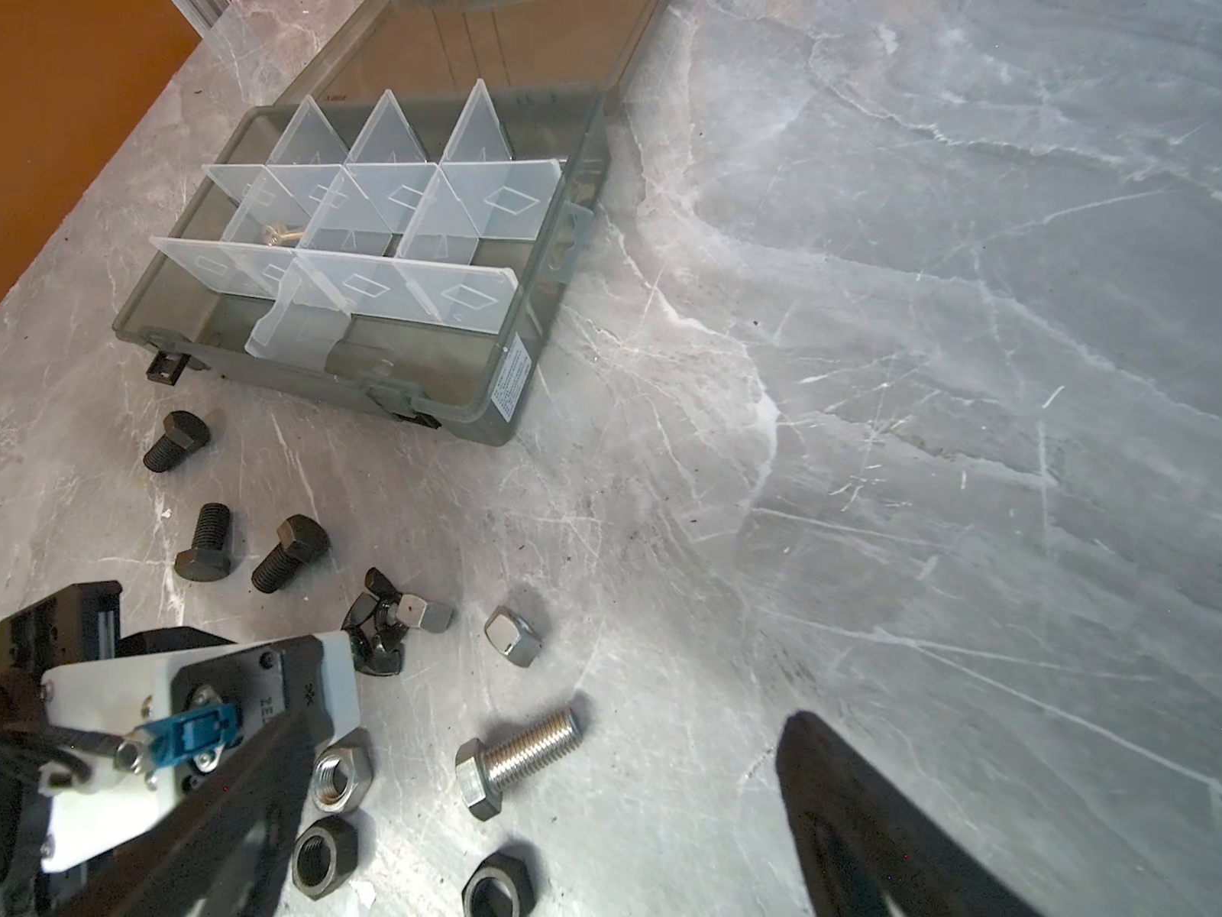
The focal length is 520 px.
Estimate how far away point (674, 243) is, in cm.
28.9
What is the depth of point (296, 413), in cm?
33.4
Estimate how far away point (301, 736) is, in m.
0.093
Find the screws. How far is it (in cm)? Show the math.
Location: (290, 553)
Opposite edges: (252, 580), (319, 525)
Apparent span = √((319 − 252)² + (580 − 525)²) = 87 px
Physical span ≈ 4.4 cm
Distance = focal length × physical span / apparent span = 520 × 4.4 / 87 = 26.3 cm
